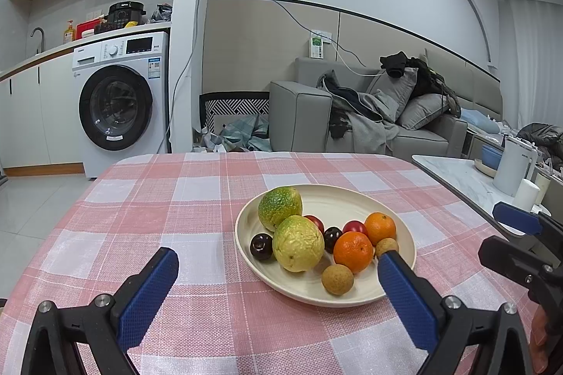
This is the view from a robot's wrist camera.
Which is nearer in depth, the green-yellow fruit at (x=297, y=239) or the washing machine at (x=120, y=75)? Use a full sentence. Comparing how far the green-yellow fruit at (x=297, y=239) and the washing machine at (x=120, y=75) are from the camera, the nearer is the green-yellow fruit.
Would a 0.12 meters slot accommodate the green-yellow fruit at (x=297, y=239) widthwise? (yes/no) yes
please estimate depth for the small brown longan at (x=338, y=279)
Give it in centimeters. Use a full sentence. The z-distance from the camera to the small brown longan at (x=338, y=279) is 18.2 centimeters.
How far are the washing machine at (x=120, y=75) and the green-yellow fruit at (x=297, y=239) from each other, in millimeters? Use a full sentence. Measured point to point, the washing machine at (x=120, y=75) and the green-yellow fruit at (x=297, y=239) are 1271 millimeters apart.
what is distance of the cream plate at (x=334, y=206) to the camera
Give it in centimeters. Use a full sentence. The range from the camera to the cream plate at (x=334, y=206) is 32.2 centimeters.
